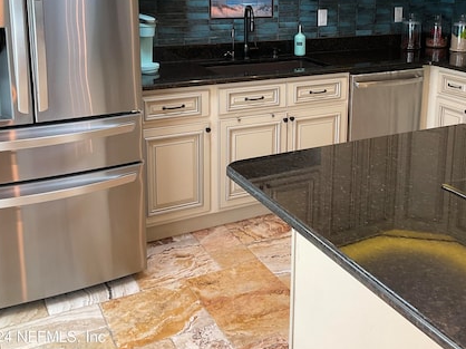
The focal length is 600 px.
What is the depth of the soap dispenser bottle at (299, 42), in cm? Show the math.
Edges: (300, 23), (299, 57)
Real size ≈ 22.8 cm
Size in pixels = √((300 − 299)² + (57 − 23)²) = 34 px
Depth = focal length × real size ÷ size in pixels = 600 × 22.8 ÷ 34 = 402.4 cm
